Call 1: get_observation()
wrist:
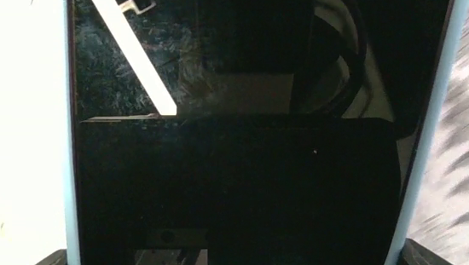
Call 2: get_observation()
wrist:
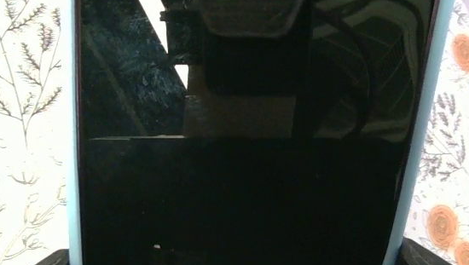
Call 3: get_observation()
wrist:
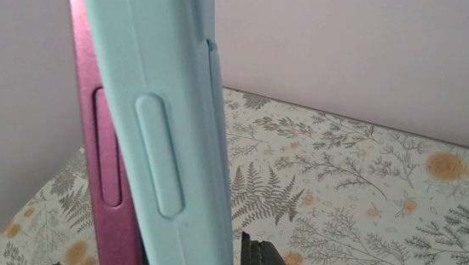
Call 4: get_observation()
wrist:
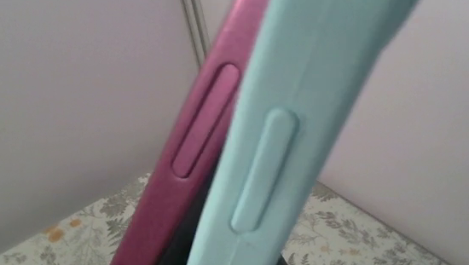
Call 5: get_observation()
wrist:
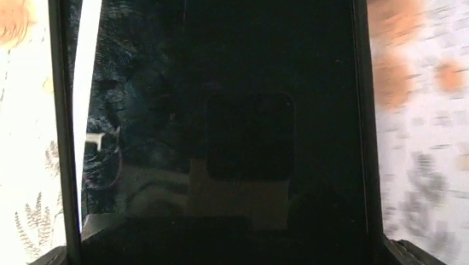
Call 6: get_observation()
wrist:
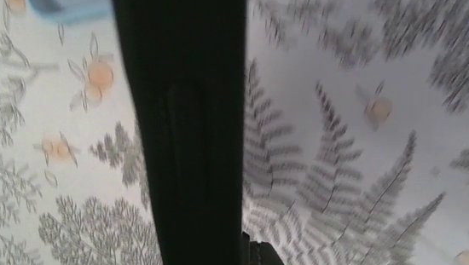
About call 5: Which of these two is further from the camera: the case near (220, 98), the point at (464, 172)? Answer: The point at (464, 172).
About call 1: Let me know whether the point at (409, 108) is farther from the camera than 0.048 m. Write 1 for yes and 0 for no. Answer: 1
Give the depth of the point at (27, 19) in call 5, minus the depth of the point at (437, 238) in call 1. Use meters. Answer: -0.032 m.
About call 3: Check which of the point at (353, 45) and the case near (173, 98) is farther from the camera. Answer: The point at (353, 45).
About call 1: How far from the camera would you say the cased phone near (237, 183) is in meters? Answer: 0.073 m.
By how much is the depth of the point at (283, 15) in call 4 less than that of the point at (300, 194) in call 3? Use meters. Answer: 0.444 m.
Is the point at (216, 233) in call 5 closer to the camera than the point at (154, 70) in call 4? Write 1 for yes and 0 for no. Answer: 1
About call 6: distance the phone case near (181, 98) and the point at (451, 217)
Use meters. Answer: 0.137 m.
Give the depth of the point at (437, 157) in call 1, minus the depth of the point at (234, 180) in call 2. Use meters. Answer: 0.128 m.
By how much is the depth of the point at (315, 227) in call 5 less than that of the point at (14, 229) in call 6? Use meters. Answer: 0.107 m.
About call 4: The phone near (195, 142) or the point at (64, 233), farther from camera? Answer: The point at (64, 233).
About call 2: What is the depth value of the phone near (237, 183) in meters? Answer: 0.074 m.
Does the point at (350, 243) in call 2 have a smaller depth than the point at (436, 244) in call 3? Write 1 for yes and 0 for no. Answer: 1
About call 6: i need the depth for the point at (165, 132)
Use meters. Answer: 0.072 m.
